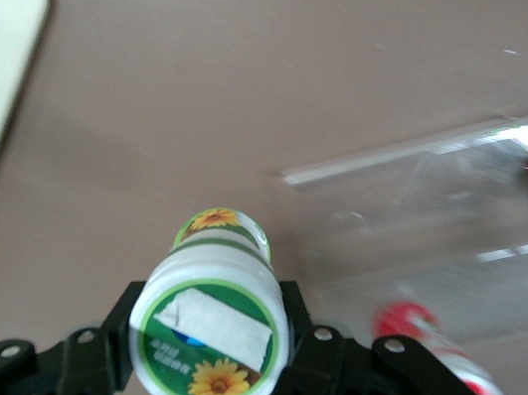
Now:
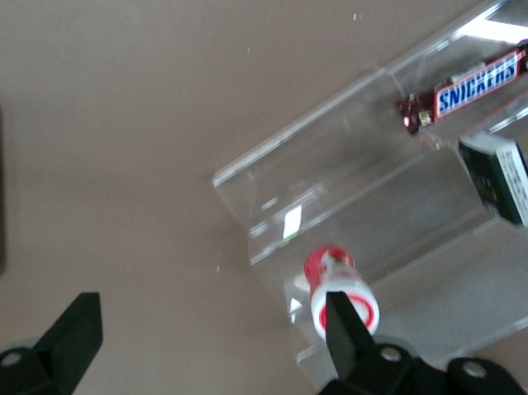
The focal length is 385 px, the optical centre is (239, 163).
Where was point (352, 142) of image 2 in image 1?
[461, 188]
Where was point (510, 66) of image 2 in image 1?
out of view
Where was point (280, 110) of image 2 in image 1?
[395, 124]
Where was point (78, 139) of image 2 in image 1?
[141, 75]
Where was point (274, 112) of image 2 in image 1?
[387, 124]
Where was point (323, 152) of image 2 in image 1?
[424, 189]
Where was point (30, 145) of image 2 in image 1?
[79, 63]
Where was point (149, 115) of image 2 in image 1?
[240, 77]
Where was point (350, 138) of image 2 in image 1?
[460, 183]
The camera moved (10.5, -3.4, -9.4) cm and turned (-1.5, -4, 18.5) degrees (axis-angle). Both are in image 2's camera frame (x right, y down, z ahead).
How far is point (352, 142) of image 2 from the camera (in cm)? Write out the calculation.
Same point in image 1: (461, 188)
Lens distortion: small
With the camera's turn undone = (461, 188) rotated by (1.5, 4, -18.5) degrees = (493, 100)
Disparity in x = 493 - 352 = 141 px
Pixels from centre = 493 - 239 = 254 px
Depth = (focal length * move right - pixels from centre * move ahead) / disparity = (385 * 10.5 - 254 * (-9.4)) / 141 = (4042.5 - (-2387.6)) / 141 = 6430.1 / 141 = 45.6 cm
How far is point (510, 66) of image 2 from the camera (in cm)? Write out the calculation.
Same point in image 1: out of view, so can't triangulate
Depth by eye ≈ 37.7 cm
